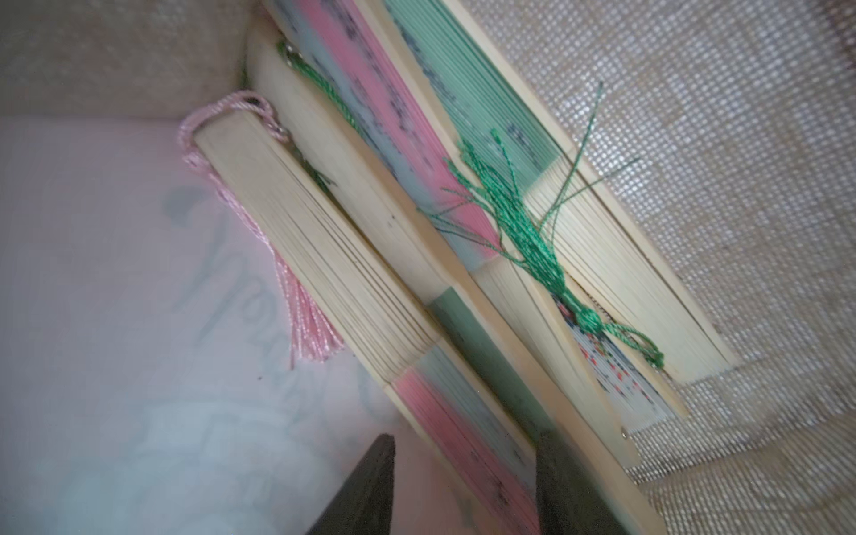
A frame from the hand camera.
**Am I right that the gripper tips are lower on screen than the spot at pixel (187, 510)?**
No.

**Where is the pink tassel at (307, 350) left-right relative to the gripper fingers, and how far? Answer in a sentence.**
It comes to 5.8 centimeters left.

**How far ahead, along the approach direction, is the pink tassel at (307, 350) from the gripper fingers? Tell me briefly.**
The pink tassel at (307, 350): 4.4 centimeters.

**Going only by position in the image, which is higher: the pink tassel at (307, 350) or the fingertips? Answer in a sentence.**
In the image, the pink tassel at (307, 350) appears higher than the fingertips.

